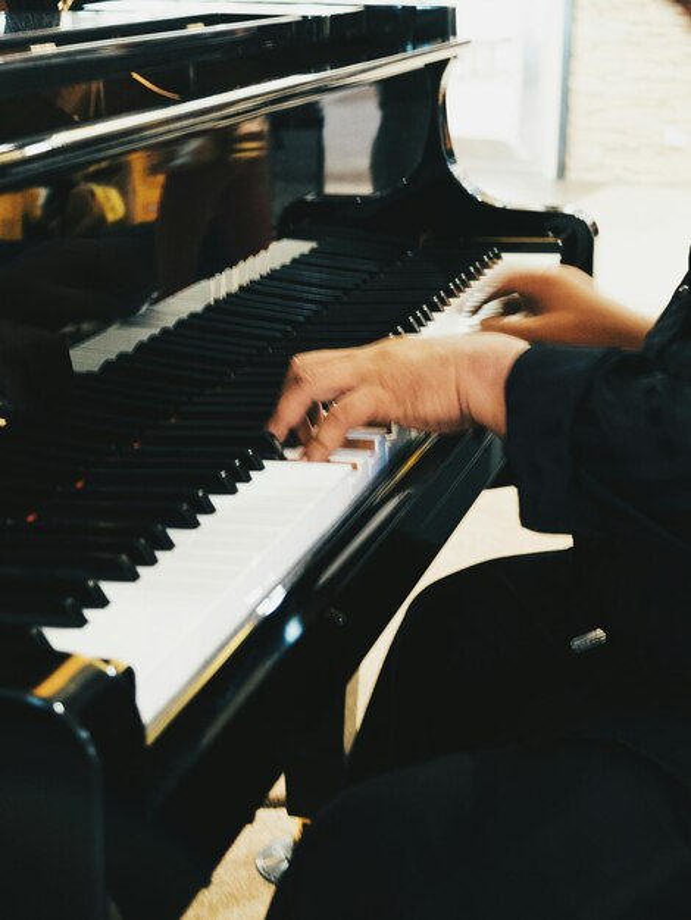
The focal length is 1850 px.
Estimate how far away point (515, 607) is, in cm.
127.9
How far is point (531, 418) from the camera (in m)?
1.066
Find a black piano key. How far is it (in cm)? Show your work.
Location: (94, 528)
Edge pixels: (5, 523), (169, 535)
Apparent size = sqrt((169 - 5)^2 + (535 - 523)^2) = 164 px
Actual size ≈ 9.0 cm
Distance from the camera = focal length * actual size / apparent size = 1850 * 9.0 / 164 = 101.5 cm
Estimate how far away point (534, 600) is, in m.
1.276
